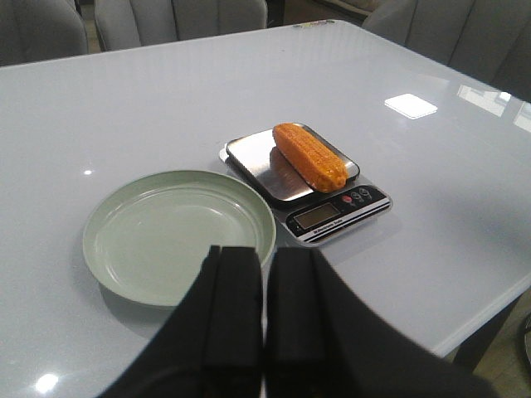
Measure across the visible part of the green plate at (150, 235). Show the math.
Physical span ≈ 19.2 cm
Edges: (92, 272), (258, 195)
Apparent span = √((258 - 92)² + (272 - 195)²) = 183 px
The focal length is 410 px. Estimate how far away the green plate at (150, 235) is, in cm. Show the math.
Distance = focal length × physical span / apparent span = 410 × 19.2 / 183 = 43.0 cm
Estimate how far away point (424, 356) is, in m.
0.07
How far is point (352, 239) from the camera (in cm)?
47.8
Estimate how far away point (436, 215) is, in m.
0.53
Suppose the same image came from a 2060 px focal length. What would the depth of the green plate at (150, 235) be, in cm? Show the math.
Distance = focal length × physical span / apparent span = 2060 × 19.2 / 183 = 216.1 cm
